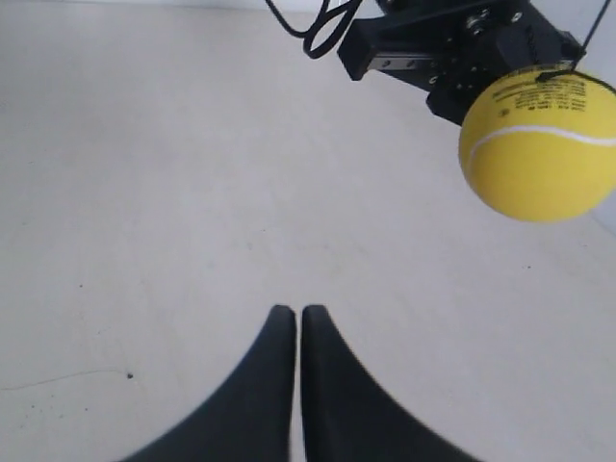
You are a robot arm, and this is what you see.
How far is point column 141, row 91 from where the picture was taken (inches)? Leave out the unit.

22.3

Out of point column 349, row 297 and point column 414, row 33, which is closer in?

point column 414, row 33

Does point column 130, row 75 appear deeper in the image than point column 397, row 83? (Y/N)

N.

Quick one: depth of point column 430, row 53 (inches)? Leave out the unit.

11.6

